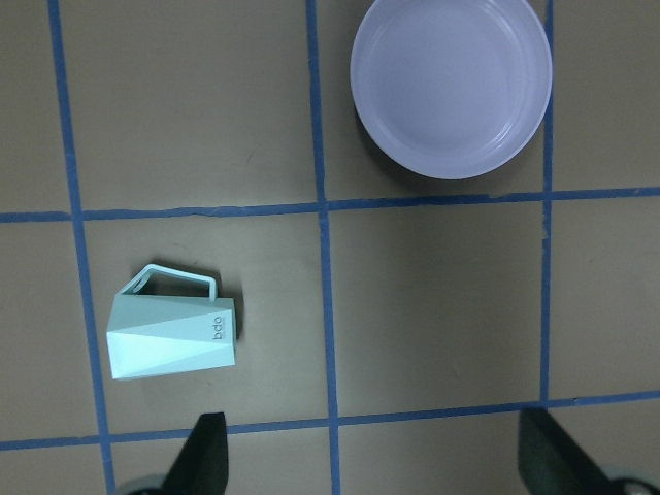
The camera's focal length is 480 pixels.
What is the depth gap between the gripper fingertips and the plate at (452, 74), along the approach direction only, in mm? 350 mm
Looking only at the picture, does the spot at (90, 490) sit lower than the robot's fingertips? yes
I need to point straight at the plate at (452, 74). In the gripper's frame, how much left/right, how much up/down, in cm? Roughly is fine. right: 11 cm / up: 20 cm
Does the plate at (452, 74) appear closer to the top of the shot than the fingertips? yes
